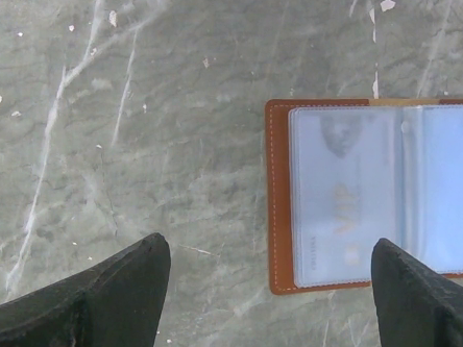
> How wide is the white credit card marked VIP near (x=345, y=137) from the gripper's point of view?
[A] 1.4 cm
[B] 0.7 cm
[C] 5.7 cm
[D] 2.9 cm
C
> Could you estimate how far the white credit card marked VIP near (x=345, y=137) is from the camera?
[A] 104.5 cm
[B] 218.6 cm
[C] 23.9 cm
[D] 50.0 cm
C
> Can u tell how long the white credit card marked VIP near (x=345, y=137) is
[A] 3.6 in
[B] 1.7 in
A
